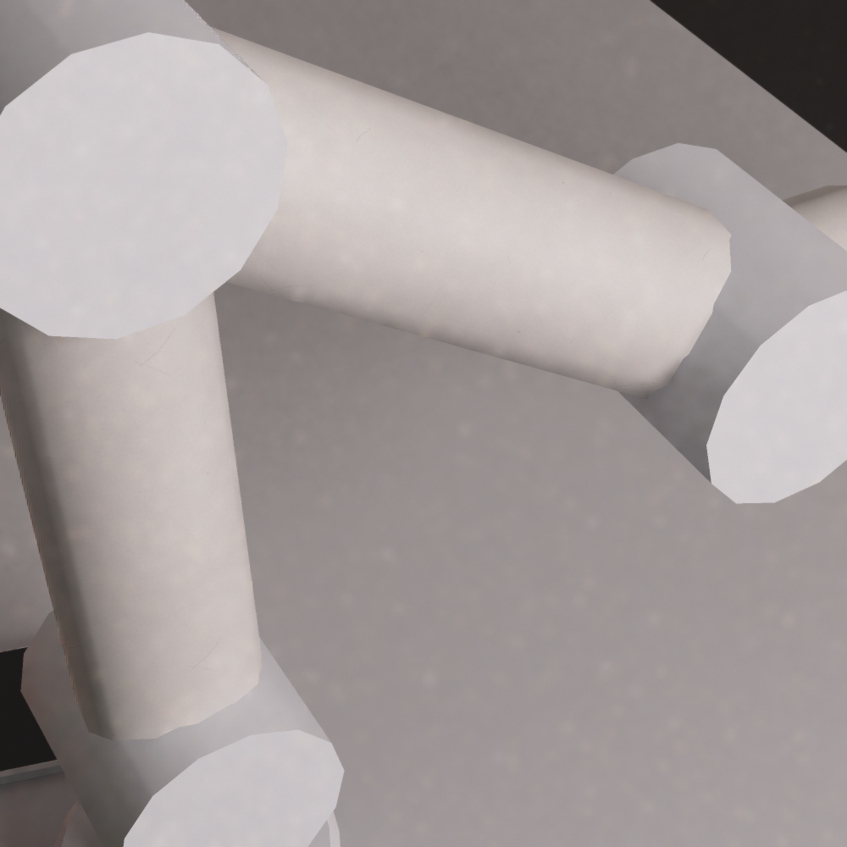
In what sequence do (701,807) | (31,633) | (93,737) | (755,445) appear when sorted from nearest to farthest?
(755,445) → (93,737) → (701,807) → (31,633)

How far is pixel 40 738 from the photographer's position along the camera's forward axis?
0.793 metres

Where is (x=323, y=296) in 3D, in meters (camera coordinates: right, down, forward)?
(-0.029, -0.037, 0.521)

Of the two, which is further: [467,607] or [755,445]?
[467,607]

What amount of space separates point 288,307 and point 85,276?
57.6 cm

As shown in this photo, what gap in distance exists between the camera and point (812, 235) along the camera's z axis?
596 millimetres

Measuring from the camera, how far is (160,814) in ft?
2.009

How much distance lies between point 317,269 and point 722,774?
380mm

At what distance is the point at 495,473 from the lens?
93.2cm

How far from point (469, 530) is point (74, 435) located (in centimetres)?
40.3

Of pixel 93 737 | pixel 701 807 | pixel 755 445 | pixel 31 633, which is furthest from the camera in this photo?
pixel 31 633

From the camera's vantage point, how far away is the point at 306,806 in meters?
0.655

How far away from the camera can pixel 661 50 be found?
1254 millimetres

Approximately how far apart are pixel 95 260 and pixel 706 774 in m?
0.437

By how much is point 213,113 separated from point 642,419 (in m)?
0.545

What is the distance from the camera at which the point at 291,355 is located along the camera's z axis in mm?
1004

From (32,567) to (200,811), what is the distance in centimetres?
29.0

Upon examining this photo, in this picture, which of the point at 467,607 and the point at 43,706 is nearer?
the point at 43,706

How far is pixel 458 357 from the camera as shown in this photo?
1.003 m

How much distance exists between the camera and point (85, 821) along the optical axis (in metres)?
0.727

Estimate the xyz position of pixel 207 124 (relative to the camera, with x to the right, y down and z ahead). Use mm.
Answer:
(-55, -76, 453)

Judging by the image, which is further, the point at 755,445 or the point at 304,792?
the point at 304,792

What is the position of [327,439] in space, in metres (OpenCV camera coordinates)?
(-0.051, 0.008, 0.952)
